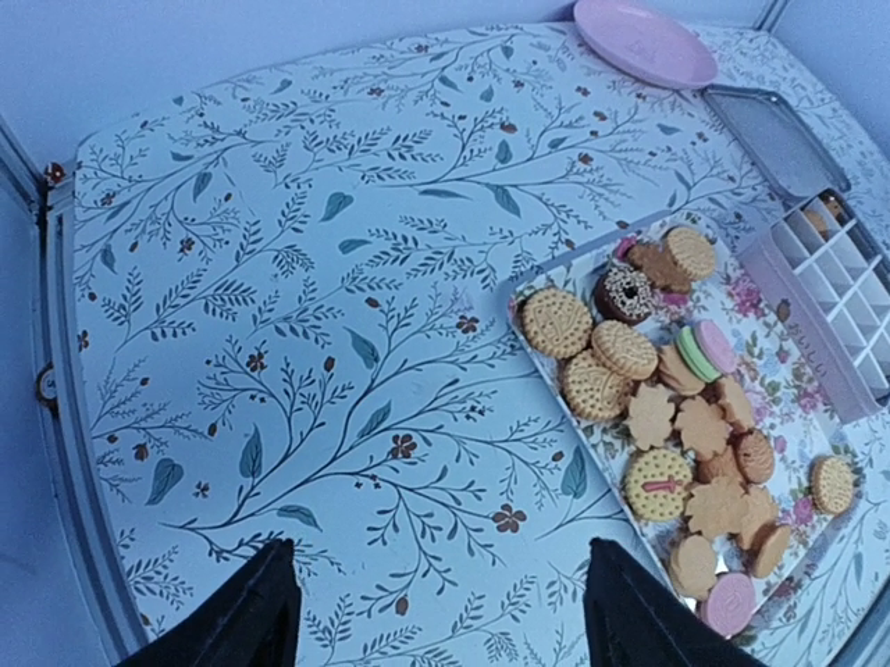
Q1. If the golden cookie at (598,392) were reflected across the gripper in the camera view, which side of the gripper would it end up on, left or right?
A1. left

Q2. Would the horizontal pixel coordinate of the centre be larger than that of the golden cookie?
A2. no

Q3. To drag the flower-patterned rectangular tray at (773,374) away from the centre of the photo, which way should it be pulled, left or right?
A3. right

